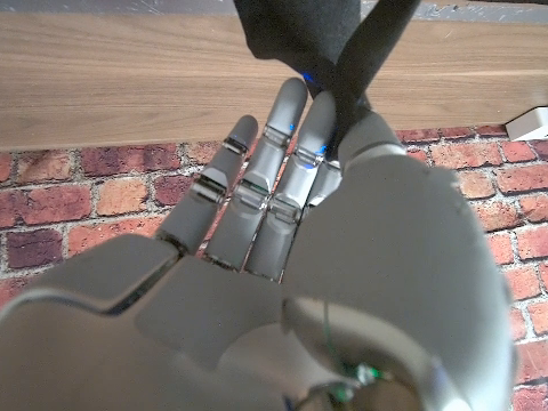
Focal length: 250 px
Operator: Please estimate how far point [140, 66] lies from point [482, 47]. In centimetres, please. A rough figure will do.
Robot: Around 47 centimetres.
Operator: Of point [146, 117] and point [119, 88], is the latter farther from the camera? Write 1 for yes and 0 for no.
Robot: 0
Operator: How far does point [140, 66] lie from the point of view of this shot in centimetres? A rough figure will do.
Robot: Close to 32 centimetres.
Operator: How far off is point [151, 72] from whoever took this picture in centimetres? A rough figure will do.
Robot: About 33 centimetres from the camera.
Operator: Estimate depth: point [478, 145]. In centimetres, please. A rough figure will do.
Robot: Roughly 59 centimetres.
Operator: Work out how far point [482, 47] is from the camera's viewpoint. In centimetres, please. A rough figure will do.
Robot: The camera is 36 centimetres from point [482, 47].
